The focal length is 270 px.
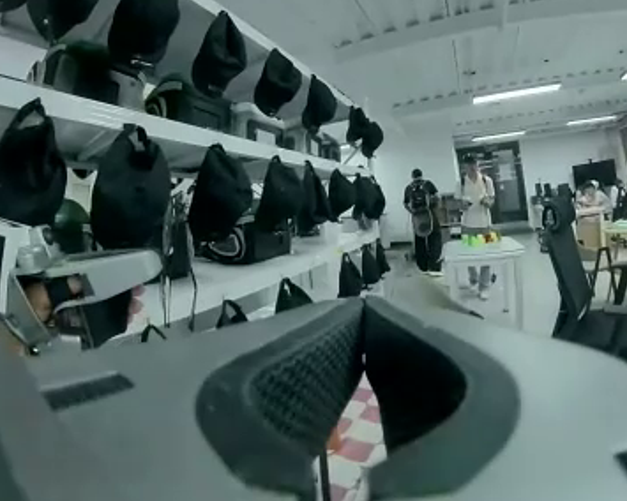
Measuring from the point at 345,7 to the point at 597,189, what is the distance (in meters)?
4.92

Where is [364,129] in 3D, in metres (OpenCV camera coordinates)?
(0.280, -0.678, 1.378)

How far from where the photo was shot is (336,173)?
1223 mm

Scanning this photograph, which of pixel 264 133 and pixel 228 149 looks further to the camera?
pixel 264 133

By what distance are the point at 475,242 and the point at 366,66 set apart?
2.31m

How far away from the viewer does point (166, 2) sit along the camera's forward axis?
1.274 ft

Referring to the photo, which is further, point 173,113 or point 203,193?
point 173,113

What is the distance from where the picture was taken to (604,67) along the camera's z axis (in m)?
1.72

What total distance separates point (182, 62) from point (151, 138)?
1.815ft

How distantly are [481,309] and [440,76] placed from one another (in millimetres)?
2918

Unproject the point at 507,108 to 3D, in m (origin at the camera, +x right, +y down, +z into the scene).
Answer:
(3.209, -2.199, 3.218)

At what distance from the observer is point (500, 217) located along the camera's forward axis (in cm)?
404.2

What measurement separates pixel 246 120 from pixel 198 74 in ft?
1.25

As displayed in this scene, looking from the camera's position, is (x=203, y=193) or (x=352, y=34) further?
(x=352, y=34)

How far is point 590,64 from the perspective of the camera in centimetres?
174.1

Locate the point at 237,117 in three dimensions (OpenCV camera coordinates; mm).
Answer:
(-317, -502, 957)

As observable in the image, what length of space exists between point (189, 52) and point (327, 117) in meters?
0.62

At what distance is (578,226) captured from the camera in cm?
293.5

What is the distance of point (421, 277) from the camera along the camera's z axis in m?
1.45

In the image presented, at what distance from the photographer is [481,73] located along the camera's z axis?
8.113ft

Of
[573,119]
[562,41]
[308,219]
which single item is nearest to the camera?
[308,219]

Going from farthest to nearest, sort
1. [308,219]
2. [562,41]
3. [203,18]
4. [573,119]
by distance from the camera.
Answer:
[573,119] > [562,41] > [308,219] > [203,18]

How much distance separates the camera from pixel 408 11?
154.6 centimetres
